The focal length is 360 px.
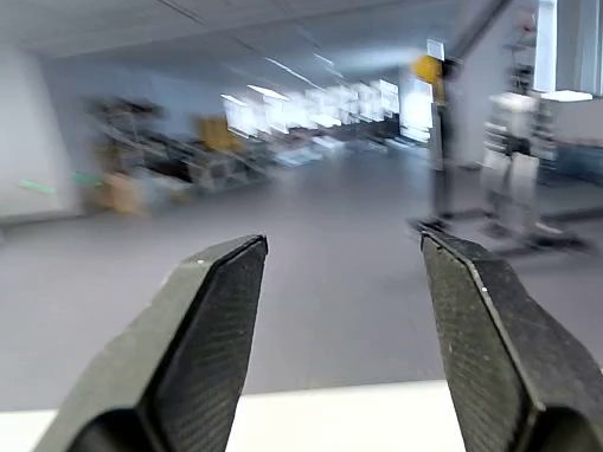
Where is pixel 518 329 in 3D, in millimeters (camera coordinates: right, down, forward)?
(35, 17, 55)

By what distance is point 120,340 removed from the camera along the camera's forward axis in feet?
0.209

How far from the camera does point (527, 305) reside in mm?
58

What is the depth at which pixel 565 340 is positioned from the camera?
0.054 m

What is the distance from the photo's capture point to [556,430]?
0.050 metres

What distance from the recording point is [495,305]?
5.9 cm

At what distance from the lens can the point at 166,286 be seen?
0.072 m

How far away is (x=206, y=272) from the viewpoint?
0.072 metres

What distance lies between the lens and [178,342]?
0.061 meters

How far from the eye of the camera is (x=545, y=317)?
57mm
